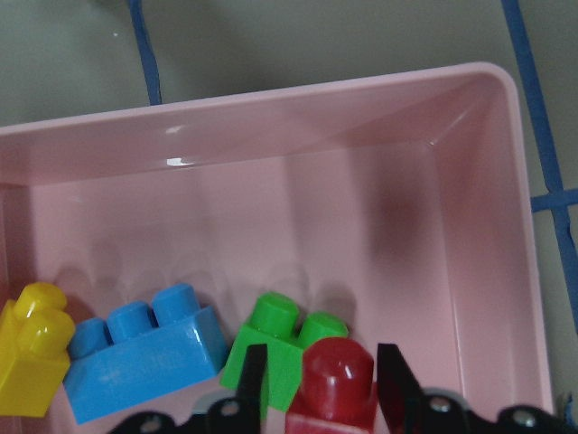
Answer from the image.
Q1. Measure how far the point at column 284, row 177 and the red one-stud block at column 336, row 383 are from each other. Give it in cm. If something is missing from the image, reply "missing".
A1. They're about 16.0 centimetres apart.

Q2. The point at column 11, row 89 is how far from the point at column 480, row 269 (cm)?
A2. The distance is about 34.1 centimetres.

